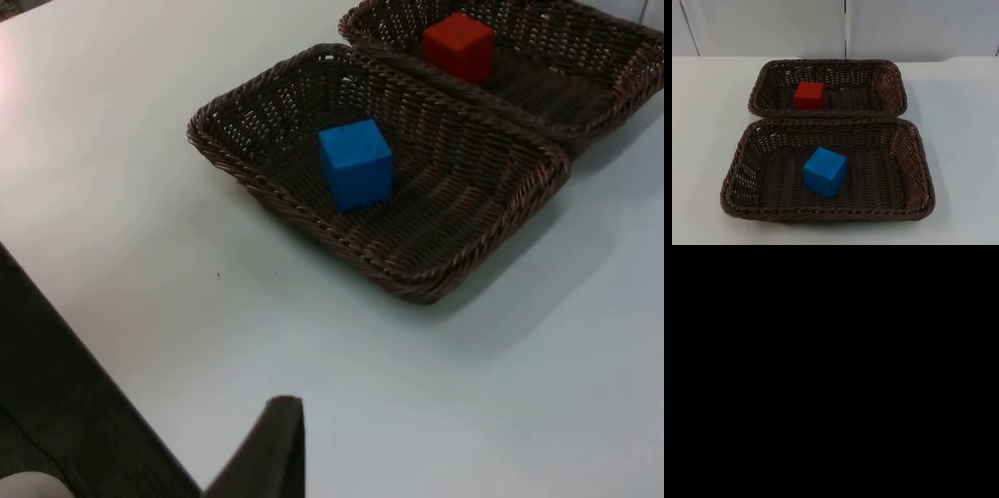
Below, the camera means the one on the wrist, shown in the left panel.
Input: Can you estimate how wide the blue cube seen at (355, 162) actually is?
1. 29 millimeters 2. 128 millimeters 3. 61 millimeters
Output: 3
